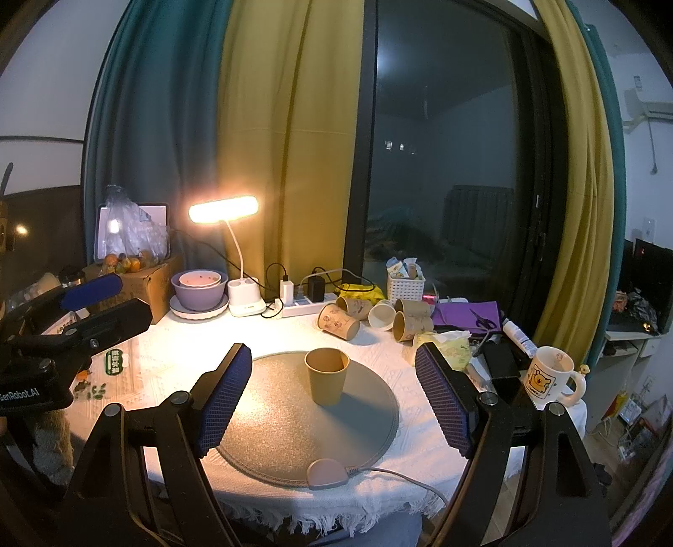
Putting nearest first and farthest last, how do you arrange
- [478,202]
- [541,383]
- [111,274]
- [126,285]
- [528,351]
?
[111,274] → [541,383] → [528,351] → [126,285] → [478,202]

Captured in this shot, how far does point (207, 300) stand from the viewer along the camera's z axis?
624mm

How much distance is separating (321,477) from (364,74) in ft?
3.150

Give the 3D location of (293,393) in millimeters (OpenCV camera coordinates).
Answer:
(-69, 205, 412)

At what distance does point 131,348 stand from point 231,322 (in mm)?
277

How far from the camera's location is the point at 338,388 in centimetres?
37.8

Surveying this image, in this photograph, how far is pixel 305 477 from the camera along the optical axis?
9.91 inches

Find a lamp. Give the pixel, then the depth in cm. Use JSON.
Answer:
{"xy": [223, 208], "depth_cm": 51.5}

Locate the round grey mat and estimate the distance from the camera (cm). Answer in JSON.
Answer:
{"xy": [295, 425], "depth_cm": 34.1}

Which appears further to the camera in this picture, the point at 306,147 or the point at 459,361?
the point at 306,147

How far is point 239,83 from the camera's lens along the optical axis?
49.7 cm

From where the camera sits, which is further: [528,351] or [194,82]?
[194,82]

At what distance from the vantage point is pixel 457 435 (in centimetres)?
6.7

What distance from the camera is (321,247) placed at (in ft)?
2.403

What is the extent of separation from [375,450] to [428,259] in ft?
2.487

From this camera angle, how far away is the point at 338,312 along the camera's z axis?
23.79 inches

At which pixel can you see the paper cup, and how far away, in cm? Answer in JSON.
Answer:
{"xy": [327, 375], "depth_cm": 35.7}

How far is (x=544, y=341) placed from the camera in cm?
85.1

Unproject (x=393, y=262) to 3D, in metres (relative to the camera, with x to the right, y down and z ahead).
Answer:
(0.173, -0.036, 0.736)

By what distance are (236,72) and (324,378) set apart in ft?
2.387
